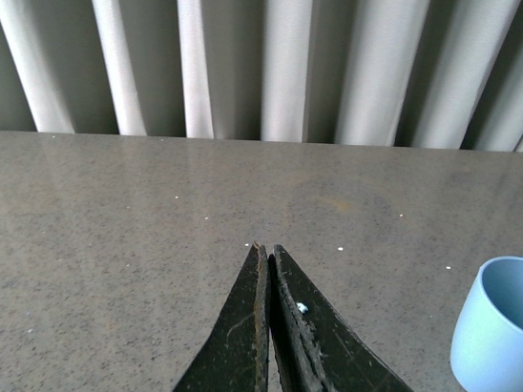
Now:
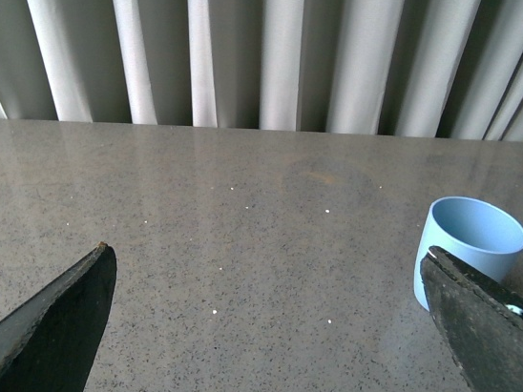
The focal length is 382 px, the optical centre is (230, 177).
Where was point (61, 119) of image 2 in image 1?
[40, 130]
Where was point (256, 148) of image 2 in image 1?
[257, 164]
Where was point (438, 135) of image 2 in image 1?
[463, 147]
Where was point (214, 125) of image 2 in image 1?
[210, 136]
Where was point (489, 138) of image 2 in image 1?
[521, 150]
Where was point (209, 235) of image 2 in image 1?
[202, 283]
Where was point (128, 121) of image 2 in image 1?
[114, 132]
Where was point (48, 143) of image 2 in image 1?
[23, 160]
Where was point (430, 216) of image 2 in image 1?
[479, 283]
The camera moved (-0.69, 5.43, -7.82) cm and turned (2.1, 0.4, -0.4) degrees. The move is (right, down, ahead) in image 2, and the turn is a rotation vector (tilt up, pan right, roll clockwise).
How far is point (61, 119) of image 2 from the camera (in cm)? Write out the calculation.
In image 1: (40, 130)
Lens distortion: small
Without the rotation = (40, 130) rotated by (-2.1, -0.4, 0.4) degrees = (38, 143)
Parallax in y = 143 - 119 = 24 px
Pixels from centre = 143 - 177 = -34 px
Depth = (focal length * move down - pixels from centre * move ahead) / parallax = (382 * 5.43 - (-34) * (-7.82)) / 24 = (2074.26 - 265.88) / 24 = 1808.38 / 24 = 75.3 cm
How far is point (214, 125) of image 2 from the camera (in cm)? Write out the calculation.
In image 1: (210, 136)
Lens distortion: small
Without the rotation = (210, 136) rotated by (-2.1, -0.4, 0.4) degrees = (208, 150)
Parallax in y = 150 - 125 = 25 px
Pixels from centre = 150 - 177 = -27 px
Depth = (focal length * move down - pixels from centre * move ahead) / parallax = (382 * 5.43 - (-27) * (-7.82)) / 25 = (2074.26 - 211.14) / 25 = 1863.12 / 25 = 74.5 cm
